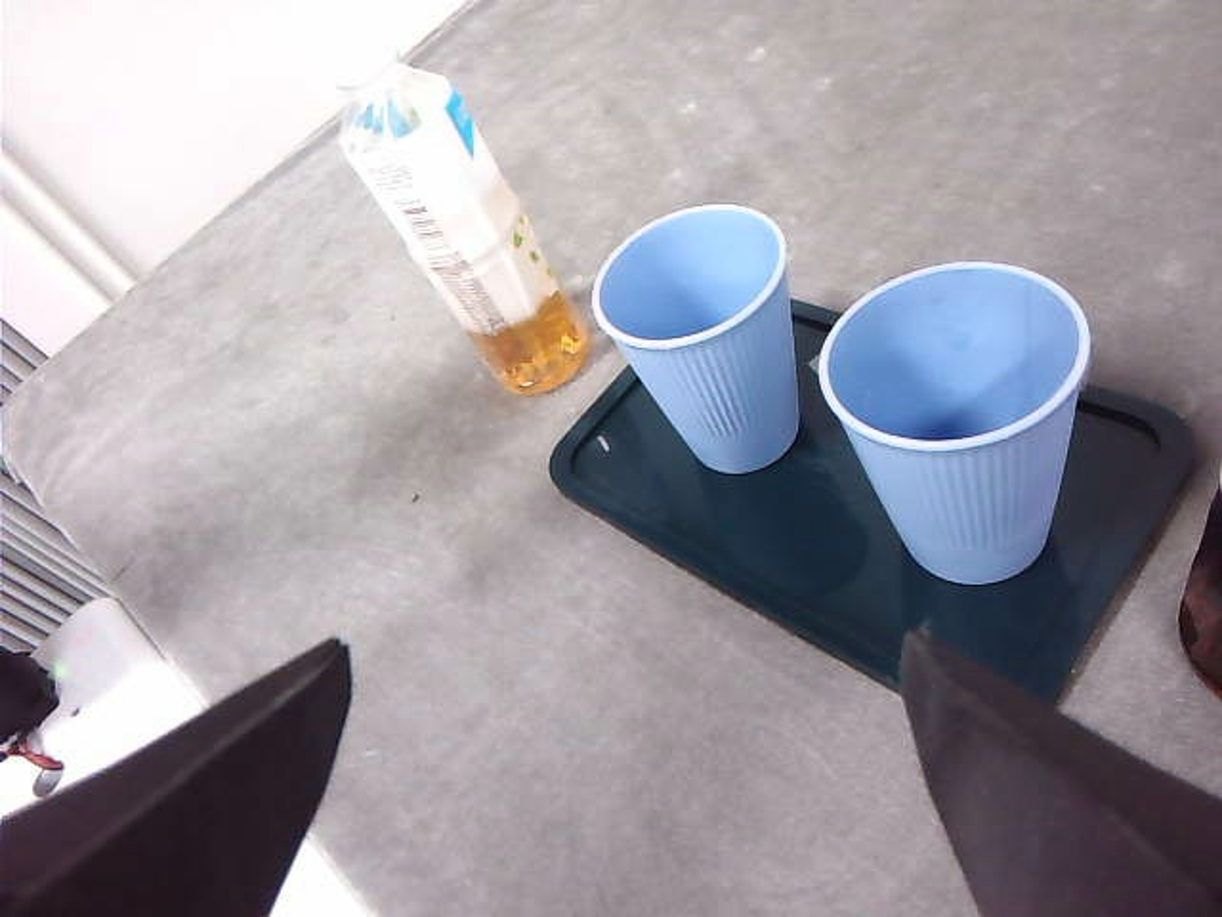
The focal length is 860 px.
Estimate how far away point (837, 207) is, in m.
0.518
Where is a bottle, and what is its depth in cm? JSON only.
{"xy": [413, 144], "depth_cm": 38.3}
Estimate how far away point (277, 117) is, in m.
0.849
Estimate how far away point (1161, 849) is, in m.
0.071
